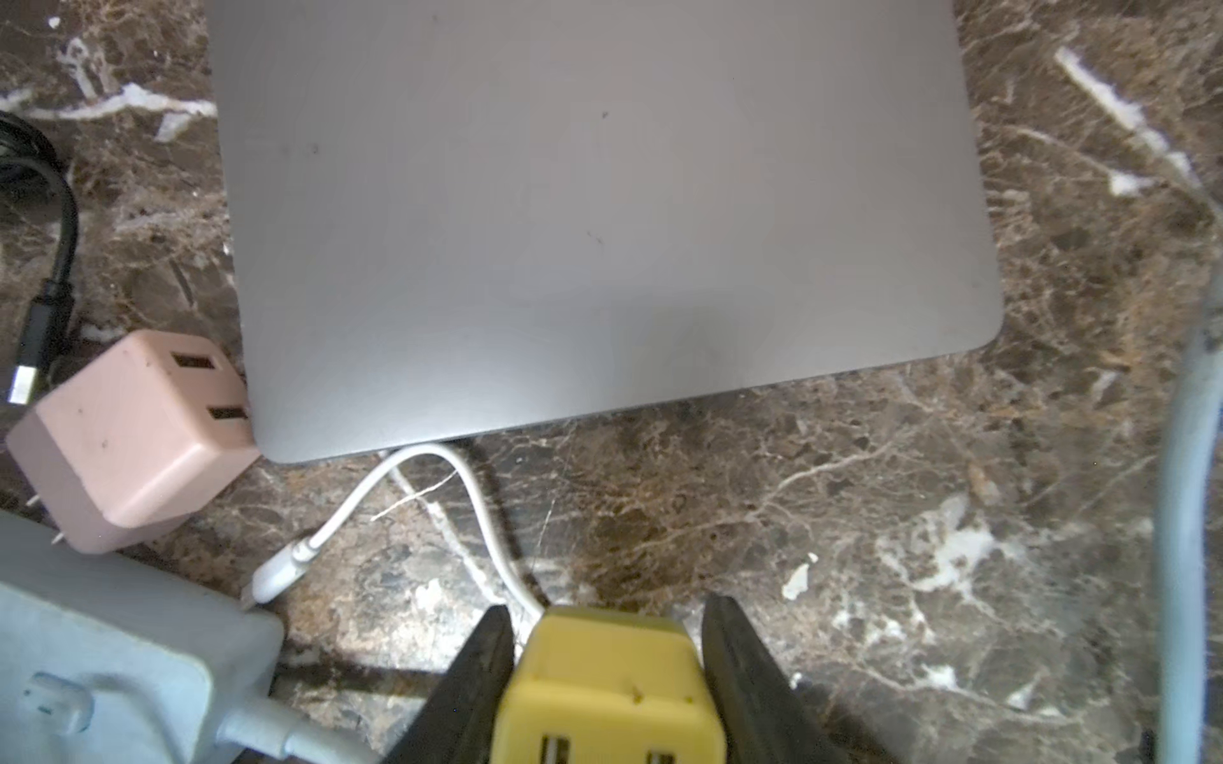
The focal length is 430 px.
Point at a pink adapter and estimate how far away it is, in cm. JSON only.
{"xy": [133, 437], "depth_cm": 11.3}
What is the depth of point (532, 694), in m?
0.068
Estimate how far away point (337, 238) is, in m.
0.124
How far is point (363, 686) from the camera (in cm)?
13.6
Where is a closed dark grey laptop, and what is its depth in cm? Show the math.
Pixel: (596, 218)
Edge pixels: (233, 233), (974, 148)
Apparent size = √((974 - 233)² + (233 - 148)²) = 746 px
True size ≈ 21.1 cm
Depth = focal length · true size / apparent size = 430 · 21.1 / 746 = 12.2 cm
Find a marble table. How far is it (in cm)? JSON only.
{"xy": [860, 528], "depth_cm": 12.8}
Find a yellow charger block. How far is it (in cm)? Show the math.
Pixel: (608, 687)
Edge pixels: (506, 685), (708, 685)
Apparent size = 708 - 506 = 202 px
True size ≈ 3.4 cm
Depth = focal length · true size / apparent size = 430 · 3.4 / 202 = 7.2 cm
